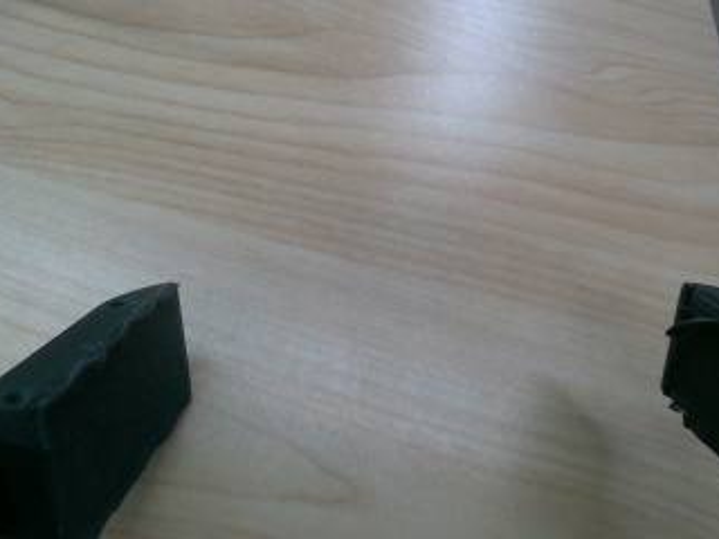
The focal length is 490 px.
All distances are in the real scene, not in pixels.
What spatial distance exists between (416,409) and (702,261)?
0.306 feet

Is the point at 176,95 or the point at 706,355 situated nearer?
the point at 706,355

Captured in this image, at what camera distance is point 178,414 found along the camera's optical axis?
3.60 inches

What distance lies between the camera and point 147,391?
72 mm

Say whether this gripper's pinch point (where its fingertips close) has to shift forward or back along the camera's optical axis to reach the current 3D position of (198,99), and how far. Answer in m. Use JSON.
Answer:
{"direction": "forward", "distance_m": 0.023}

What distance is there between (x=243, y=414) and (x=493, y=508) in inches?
2.01

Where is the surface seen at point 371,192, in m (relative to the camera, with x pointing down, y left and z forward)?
(-0.020, -0.003, 0.127)

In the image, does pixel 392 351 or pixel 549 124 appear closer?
pixel 392 351

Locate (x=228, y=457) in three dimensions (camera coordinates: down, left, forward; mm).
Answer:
(35, 24, 91)

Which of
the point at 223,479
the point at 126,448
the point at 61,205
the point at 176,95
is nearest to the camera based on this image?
the point at 126,448

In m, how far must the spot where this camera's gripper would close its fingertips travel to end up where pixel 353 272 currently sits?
0.017

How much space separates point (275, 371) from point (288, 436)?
0.013 m

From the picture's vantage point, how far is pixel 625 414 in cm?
10.5

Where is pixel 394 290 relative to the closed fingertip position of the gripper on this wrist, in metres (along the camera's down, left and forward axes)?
(-0.002, 0.006, 0.001)

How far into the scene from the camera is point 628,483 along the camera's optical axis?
9.7cm

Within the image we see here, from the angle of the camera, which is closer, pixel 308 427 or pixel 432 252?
pixel 308 427

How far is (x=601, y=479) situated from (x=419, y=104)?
0.358 ft

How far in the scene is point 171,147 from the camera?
125mm

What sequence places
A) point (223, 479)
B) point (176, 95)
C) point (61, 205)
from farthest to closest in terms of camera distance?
point (176, 95) → point (61, 205) → point (223, 479)

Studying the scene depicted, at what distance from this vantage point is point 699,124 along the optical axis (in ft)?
0.527

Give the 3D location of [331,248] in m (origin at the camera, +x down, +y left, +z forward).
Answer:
(-0.005, 0.007, 0.117)

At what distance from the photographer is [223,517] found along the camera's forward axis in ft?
0.283

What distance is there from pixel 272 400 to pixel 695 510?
89mm

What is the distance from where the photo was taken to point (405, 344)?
0.107 meters

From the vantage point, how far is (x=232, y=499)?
0.088 meters

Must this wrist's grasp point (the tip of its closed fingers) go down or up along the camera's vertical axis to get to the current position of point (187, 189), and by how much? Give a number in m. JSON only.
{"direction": "up", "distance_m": 0.026}
